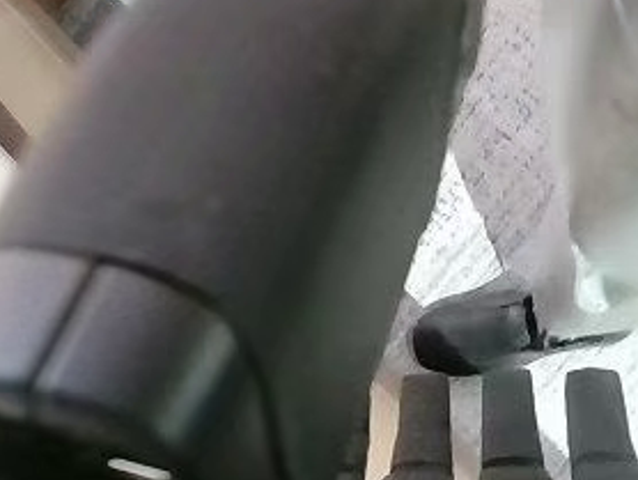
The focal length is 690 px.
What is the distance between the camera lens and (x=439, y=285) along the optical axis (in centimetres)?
63.8

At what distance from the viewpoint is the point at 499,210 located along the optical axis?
0.630 m

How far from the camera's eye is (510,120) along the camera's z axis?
636mm

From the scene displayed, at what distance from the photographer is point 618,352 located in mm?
579

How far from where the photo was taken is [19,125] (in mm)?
539
